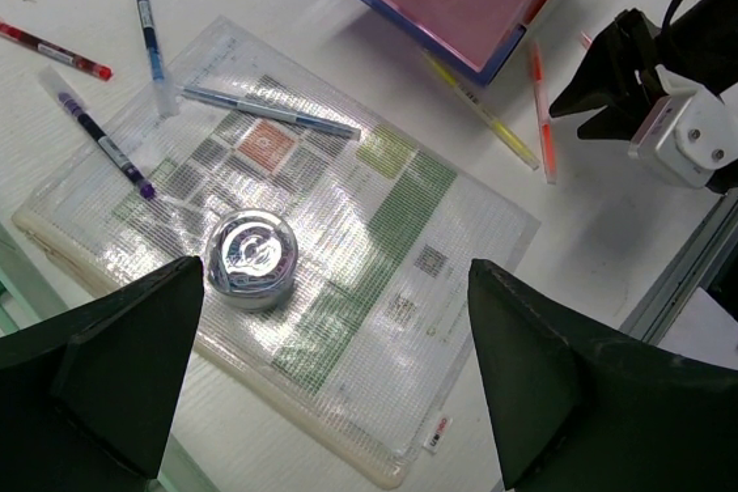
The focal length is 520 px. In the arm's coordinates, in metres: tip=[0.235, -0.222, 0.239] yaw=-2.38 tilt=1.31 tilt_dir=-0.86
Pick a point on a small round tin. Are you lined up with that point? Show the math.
Small round tin: pixel (251, 261)
Spot straight below the gripper: (286, 370)
Offset right in the picture ≈ -0.028 m
Offset up in the picture ≈ 0.062 m
Picture right, in the arm's axes = (cos(yaw), sin(yaw)) = (cos(-2.38), sin(-2.38)) = (-0.724, -0.690)
Picture up, in the arm's axes = (-sin(yaw), cos(yaw)) = (0.690, -0.724)
Move = offset right * picture right + offset up * picture up = -0.028 * (-0.724, -0.690) + 0.062 * (0.690, -0.724) = (0.063, -0.026) m
Goal = tip + move = (0.235, -0.222) + (0.063, -0.026) = (0.298, -0.248) m
Distance to move = sqrt(0.063^2 + (-0.026)^2) = 0.068 m
Lined up (within 0.02 m)? 0.068 >= 0.02, so no
